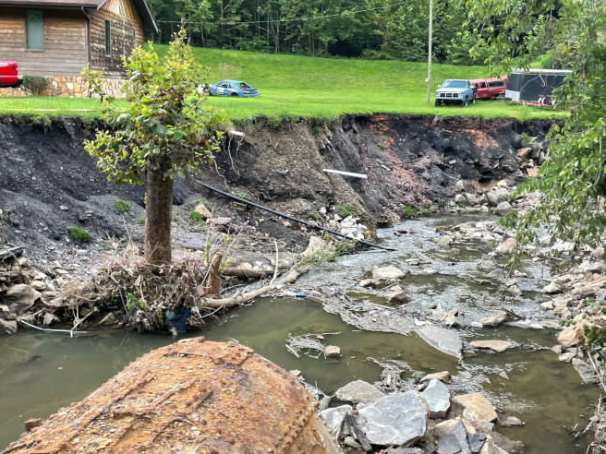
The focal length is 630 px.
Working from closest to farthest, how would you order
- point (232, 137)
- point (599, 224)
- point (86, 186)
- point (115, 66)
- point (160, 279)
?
point (599, 224)
point (160, 279)
point (86, 186)
point (232, 137)
point (115, 66)

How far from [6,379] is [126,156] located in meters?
3.16

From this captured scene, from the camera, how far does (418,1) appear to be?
5579 cm

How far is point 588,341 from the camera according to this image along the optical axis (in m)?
7.01

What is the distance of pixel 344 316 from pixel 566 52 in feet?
17.2

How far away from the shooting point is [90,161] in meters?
13.9

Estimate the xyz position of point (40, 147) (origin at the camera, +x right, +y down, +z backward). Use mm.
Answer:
(-5495, -1687, -13377)

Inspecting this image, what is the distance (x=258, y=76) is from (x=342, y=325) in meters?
38.0

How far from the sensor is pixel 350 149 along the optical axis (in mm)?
19883

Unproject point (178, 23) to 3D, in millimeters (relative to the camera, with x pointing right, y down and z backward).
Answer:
(-10101, -16597, -50842)

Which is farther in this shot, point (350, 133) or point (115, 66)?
point (115, 66)

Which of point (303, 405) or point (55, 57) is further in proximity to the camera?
point (55, 57)

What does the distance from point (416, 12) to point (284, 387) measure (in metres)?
57.1

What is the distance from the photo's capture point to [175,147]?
861 cm

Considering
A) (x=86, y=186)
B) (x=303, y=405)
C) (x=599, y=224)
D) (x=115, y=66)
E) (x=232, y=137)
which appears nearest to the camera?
(x=303, y=405)

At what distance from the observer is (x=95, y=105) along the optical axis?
15.7 meters

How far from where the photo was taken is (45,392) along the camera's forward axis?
758 cm

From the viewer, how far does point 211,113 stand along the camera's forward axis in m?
8.80

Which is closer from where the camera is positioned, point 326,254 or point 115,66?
point 326,254

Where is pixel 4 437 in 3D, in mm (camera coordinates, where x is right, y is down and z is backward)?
(-2961, 2086, -6540)

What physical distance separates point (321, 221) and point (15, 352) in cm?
840

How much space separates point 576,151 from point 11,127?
1113 centimetres

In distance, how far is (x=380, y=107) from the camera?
25.5 meters
